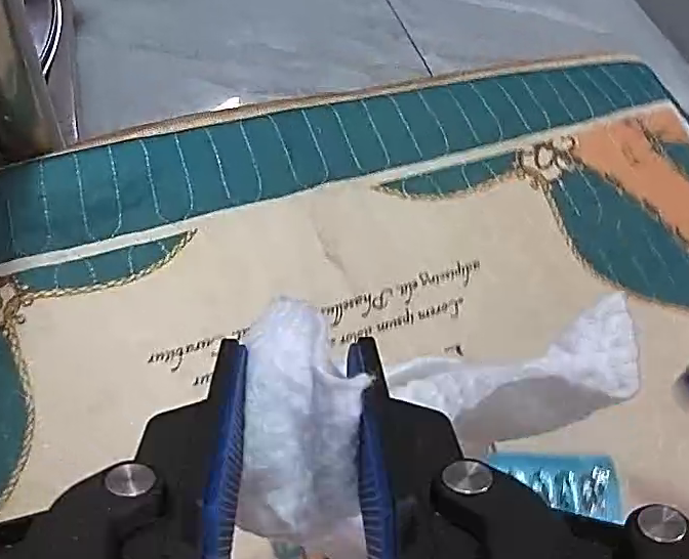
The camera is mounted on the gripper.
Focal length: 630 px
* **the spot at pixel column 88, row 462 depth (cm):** 24
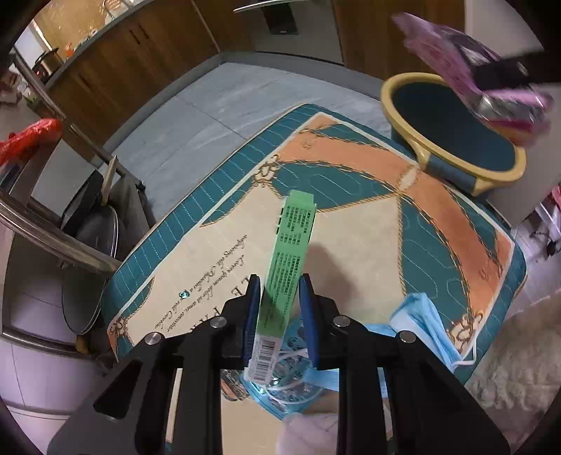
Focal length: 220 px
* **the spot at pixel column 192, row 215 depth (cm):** 28
